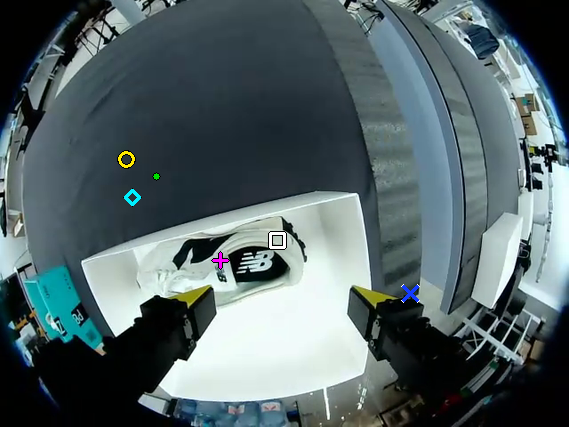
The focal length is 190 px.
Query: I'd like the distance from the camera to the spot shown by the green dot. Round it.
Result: 0.27 m
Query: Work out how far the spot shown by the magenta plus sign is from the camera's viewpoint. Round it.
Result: 0.21 m
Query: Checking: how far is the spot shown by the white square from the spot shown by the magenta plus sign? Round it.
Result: 0.07 m
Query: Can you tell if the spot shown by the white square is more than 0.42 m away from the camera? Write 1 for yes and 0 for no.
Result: 0
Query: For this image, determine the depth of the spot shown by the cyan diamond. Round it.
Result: 0.27 m
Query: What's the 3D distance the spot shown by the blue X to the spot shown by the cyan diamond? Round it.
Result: 0.66 m
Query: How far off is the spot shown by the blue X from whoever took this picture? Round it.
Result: 0.37 m
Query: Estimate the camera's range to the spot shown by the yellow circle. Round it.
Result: 0.26 m
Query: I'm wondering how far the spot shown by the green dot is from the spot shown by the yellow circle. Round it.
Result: 0.09 m
